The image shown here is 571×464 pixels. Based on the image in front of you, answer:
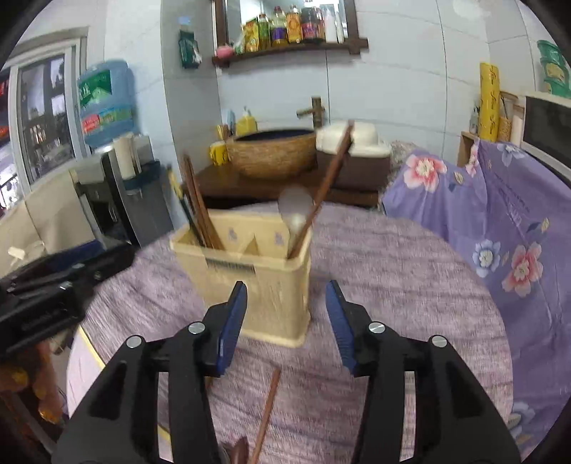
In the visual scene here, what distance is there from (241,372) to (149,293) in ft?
0.805

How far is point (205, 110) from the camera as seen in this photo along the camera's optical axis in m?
0.940

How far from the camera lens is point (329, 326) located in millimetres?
282

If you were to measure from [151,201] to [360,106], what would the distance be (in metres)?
1.091

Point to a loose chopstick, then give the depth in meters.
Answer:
[268,410], 0.185 meters

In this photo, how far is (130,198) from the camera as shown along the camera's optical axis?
2.511ft

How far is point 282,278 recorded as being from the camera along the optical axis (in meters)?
0.184

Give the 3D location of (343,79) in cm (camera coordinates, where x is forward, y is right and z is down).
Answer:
(82.0, 26.8, -70.6)

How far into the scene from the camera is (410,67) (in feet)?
2.236

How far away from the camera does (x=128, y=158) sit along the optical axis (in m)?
0.646

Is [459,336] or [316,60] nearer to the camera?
[459,336]

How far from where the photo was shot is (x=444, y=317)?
251mm

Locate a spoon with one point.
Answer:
[296, 211]

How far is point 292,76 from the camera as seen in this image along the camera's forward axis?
2.871ft

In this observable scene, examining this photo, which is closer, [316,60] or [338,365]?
[338,365]

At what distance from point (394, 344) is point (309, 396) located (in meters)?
0.200

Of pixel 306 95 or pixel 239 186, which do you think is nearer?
pixel 239 186

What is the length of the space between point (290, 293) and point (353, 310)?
0.107 meters

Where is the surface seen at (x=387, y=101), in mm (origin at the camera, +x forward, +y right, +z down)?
(819, 476, -604)
